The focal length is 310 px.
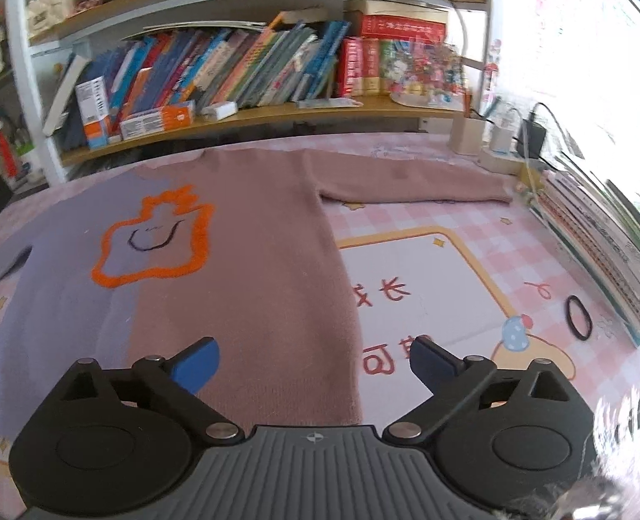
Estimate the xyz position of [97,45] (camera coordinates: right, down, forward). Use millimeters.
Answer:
(-563, -557, 493)

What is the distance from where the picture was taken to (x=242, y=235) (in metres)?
0.308

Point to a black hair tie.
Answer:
[578, 317]

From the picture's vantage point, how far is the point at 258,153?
45.2 cm

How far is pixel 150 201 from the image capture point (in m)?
0.366

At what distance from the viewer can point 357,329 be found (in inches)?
8.85

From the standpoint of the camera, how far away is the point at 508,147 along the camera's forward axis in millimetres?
443

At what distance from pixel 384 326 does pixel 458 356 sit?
0.064m

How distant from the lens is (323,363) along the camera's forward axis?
0.672ft

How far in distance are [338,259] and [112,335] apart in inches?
8.21

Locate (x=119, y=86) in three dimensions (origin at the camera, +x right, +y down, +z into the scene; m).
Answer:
(-0.395, -0.348, 0.451)

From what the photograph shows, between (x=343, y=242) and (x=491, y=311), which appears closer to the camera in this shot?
(x=491, y=311)

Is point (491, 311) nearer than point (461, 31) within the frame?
Yes

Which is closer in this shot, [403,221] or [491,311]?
[491,311]

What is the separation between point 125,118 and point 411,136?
564mm

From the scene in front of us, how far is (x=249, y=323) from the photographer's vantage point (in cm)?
23.0

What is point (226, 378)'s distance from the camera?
0.641ft

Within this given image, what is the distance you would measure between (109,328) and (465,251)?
34.9cm
